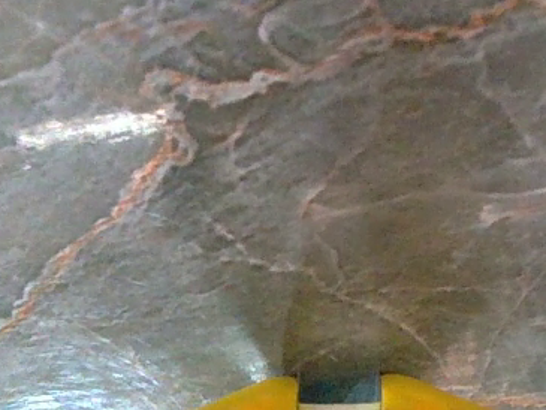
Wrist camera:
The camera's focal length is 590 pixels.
Operator: Tell me: the spot at <228, 329> or the spot at <320, 77>, which is nearer the camera?
(1) the spot at <228, 329>
(2) the spot at <320, 77>
Robot: 2
Operator: Range to the spot at <374, 303>?
(1) 16.3 cm
(2) 8.0 cm
Robot: 2
Operator: For this image, determine the depth of the spot at <295, 105>.
(1) 4.0 cm
(2) 2.6 cm
(3) 6.2 cm
Robot: 3
